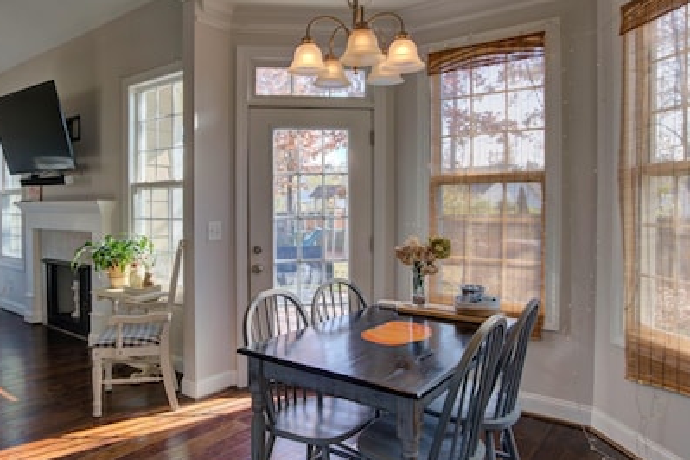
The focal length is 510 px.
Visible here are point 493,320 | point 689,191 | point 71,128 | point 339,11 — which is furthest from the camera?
point 71,128

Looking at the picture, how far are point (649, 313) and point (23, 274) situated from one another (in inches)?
235

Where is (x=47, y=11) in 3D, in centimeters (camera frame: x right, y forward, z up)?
(-286, 446, 210)

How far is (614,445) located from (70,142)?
482 cm

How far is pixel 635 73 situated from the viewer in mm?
2816

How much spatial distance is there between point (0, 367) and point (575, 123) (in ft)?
14.9

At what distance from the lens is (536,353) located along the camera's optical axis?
3.38 meters

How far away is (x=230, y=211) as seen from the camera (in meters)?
3.56

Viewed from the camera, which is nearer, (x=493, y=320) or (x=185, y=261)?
(x=493, y=320)

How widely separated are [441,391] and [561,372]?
1705mm

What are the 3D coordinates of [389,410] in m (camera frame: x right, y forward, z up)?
(0.14, 1.75, -0.60)

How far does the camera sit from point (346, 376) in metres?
1.79

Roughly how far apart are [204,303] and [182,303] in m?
0.50

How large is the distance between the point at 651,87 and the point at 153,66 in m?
3.39

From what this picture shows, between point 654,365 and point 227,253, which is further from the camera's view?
point 227,253

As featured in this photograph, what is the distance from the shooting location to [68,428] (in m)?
2.87

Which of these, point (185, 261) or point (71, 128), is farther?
point (71, 128)

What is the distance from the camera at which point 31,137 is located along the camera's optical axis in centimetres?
473

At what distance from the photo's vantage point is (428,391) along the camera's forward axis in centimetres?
174

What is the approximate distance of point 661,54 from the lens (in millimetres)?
2672

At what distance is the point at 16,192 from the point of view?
568cm

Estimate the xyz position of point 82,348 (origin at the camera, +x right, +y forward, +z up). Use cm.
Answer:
(-244, 444, -110)

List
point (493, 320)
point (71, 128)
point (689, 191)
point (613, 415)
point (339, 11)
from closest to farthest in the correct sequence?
point (493, 320) < point (689, 191) < point (613, 415) < point (339, 11) < point (71, 128)
